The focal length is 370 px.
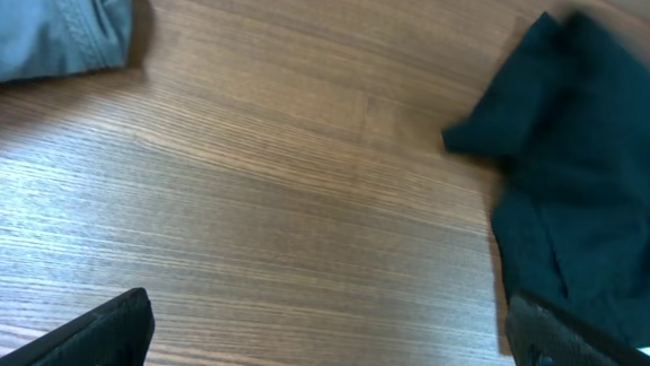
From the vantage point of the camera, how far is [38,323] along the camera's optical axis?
0.21 metres

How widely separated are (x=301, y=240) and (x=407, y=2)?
270 mm

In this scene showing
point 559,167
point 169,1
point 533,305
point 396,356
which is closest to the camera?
point 533,305

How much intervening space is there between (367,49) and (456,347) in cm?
26.3

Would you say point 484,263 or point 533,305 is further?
point 484,263

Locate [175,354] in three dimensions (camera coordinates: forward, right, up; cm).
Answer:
(22.2, -9.0, -10.3)

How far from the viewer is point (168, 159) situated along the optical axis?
0.834 feet

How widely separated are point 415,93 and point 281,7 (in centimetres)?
14.4

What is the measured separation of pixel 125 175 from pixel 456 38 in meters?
0.33

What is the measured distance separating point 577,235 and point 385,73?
233 millimetres

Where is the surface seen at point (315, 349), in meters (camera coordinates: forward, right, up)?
(0.247, -0.006, -0.112)

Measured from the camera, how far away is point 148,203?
24.2 cm

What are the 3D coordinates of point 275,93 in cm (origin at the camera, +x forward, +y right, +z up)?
(29.5, -3.9, 7.2)

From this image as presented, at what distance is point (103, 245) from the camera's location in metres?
0.23

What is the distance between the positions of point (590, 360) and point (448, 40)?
1.200 ft

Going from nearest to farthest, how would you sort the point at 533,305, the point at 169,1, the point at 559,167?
the point at 533,305, the point at 169,1, the point at 559,167

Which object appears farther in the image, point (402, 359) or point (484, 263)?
point (484, 263)

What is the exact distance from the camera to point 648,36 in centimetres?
49.6

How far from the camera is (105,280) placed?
222 millimetres

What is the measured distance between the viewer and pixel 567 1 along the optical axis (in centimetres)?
46.0

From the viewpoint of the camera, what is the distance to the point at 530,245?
32.1cm

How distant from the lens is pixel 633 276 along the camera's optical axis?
0.34 metres

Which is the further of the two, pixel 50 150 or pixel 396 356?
pixel 396 356
